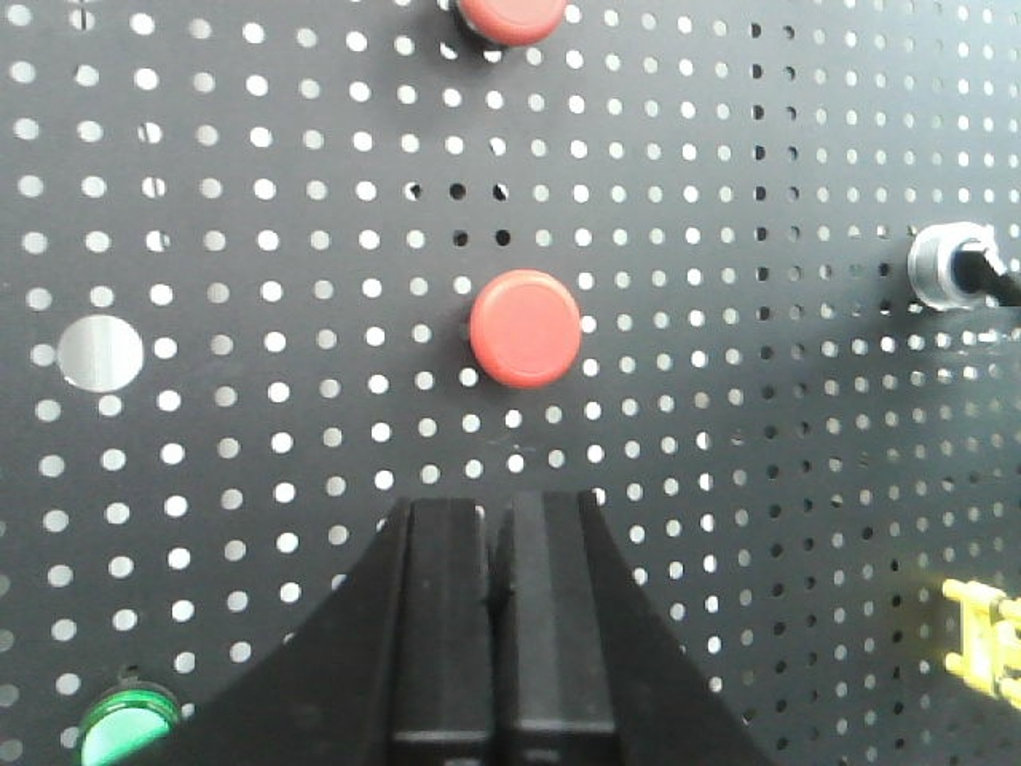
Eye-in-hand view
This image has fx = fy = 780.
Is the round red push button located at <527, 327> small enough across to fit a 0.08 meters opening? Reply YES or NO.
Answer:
YES
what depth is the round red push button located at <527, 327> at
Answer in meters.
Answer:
0.25 meters
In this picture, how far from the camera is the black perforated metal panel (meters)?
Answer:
0.25 meters
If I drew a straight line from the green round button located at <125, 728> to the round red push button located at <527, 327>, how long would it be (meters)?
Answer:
0.16 meters
